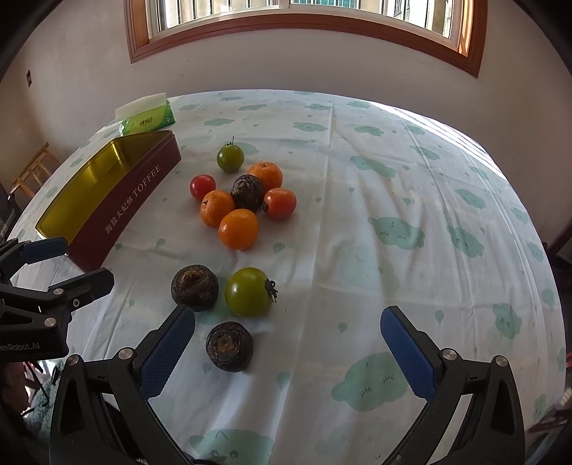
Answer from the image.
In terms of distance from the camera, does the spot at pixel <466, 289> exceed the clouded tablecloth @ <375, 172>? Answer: No
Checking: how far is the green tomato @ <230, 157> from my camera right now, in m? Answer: Around 0.257 meters
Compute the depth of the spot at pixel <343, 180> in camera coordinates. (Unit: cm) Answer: Around 26.7 centimeters
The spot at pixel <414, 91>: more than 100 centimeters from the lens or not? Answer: No
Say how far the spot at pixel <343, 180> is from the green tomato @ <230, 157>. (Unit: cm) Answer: Around 14.6 centimeters
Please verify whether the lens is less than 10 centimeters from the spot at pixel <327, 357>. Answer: No
